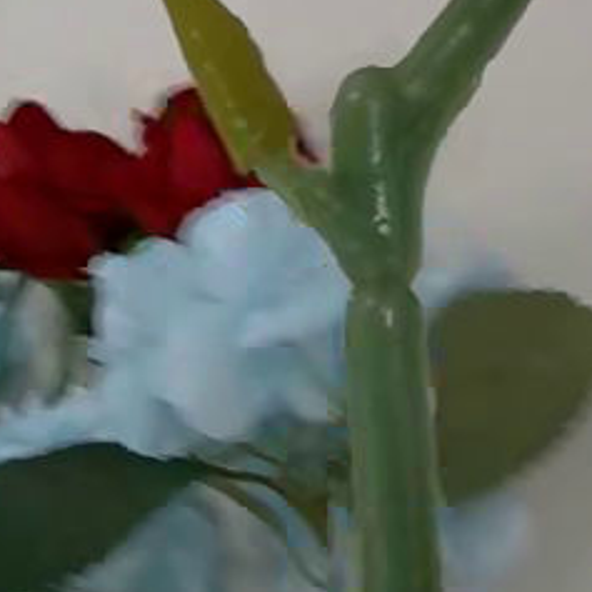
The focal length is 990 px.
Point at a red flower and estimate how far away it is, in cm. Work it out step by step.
Position in the image: (36, 196)
Edge pixels: (7, 266), (79, 131)
Size in pixels = sqrt((79 - 7)^2 + (266 - 131)^2) = 153 px
True size: about 6.3 cm
Depth = focal length * true size / size in pixels = 990 * 6.3 / 153 = 40.8 cm
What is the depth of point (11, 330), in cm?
47.0
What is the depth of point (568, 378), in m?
0.302
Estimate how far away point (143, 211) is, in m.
0.364
